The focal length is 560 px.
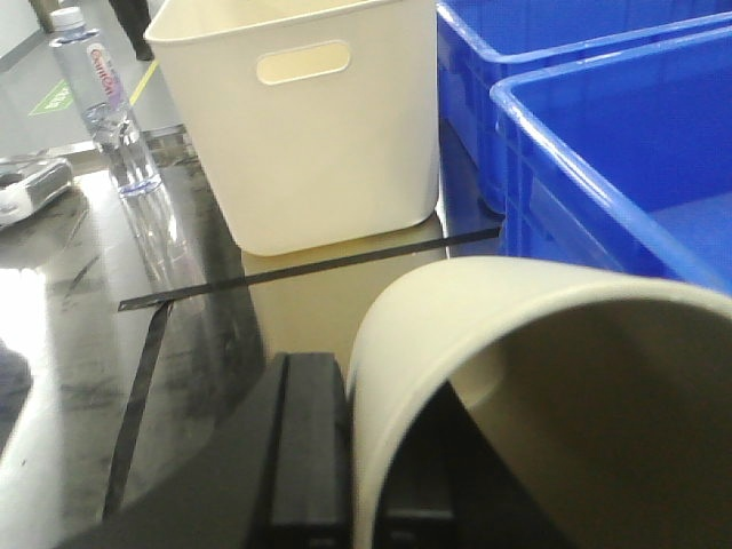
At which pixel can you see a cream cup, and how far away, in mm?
(548, 343), 153 mm

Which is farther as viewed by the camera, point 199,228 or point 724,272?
point 199,228

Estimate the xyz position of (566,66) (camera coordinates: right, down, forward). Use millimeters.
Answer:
(166, -141, 441)

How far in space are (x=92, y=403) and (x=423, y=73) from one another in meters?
0.397

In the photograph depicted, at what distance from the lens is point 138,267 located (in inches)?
24.77

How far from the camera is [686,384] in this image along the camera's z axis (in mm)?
116

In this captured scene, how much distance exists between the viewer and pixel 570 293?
0.083 metres

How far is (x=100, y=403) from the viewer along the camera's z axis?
47.0cm

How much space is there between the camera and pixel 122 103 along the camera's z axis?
0.710 m

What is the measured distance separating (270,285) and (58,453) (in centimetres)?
22.8

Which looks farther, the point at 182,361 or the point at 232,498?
the point at 182,361

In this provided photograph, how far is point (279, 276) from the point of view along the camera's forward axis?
0.574 meters

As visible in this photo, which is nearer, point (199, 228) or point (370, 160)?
point (370, 160)

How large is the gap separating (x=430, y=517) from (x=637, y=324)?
72 millimetres

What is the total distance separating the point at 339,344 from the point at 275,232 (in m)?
0.153

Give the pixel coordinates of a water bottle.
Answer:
[103,90]

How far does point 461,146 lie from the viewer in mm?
720

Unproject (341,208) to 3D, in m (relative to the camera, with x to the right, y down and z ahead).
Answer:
(-0.011, -0.040, 0.565)

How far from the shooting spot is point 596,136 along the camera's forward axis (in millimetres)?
467
